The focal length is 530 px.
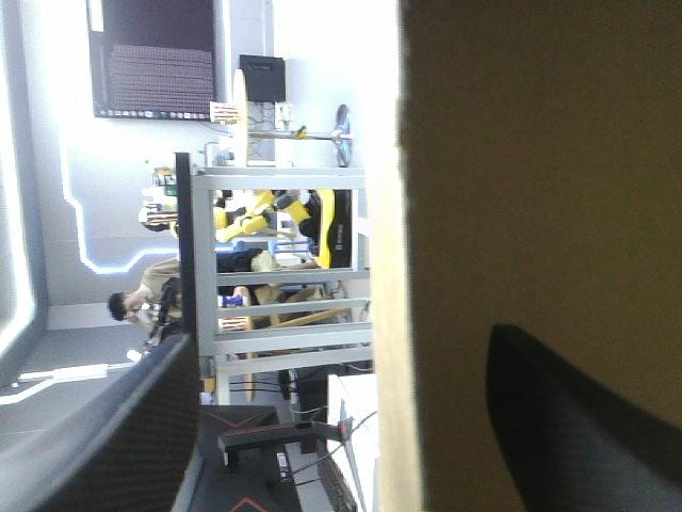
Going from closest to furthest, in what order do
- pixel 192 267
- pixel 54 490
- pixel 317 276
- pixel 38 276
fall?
pixel 54 490 < pixel 192 267 < pixel 317 276 < pixel 38 276

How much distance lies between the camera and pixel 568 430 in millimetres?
84

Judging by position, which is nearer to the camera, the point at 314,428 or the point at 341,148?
the point at 314,428

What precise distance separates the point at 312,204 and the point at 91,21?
3.070 m

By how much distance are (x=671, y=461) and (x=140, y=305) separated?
5073 mm

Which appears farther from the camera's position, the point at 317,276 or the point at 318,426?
the point at 317,276

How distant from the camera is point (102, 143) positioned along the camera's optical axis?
5.618 metres

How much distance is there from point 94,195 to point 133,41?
169.5 cm

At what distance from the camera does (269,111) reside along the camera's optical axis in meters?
5.899

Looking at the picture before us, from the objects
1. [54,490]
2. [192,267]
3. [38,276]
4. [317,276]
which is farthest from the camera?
[38,276]

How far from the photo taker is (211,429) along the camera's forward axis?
1965 mm

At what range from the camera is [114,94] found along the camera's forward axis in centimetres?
566.4

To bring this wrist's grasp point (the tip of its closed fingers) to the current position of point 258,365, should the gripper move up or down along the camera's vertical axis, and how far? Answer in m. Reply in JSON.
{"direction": "down", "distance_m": 0.587}

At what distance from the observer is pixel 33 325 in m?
5.441

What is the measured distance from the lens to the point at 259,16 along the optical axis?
6.011 metres

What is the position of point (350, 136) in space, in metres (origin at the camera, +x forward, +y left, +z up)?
(4.527, -0.111, 0.808)

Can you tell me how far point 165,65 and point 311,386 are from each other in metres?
4.246

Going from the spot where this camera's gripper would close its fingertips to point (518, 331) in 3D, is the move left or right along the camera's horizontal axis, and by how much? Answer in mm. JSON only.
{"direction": "right", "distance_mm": 37}

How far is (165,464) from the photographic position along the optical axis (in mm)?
100

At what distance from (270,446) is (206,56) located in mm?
4964

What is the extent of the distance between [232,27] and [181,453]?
20.946ft

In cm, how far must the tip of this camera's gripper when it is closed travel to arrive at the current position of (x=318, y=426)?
195.7

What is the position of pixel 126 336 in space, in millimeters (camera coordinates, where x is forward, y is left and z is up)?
(5380, 2137, -1083)

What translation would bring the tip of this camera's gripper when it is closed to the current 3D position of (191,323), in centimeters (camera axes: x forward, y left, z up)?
(182.6, 53.8, -31.4)

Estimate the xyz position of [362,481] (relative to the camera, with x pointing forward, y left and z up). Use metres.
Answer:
(1.609, -0.078, -0.763)

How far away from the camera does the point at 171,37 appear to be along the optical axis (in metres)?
5.734
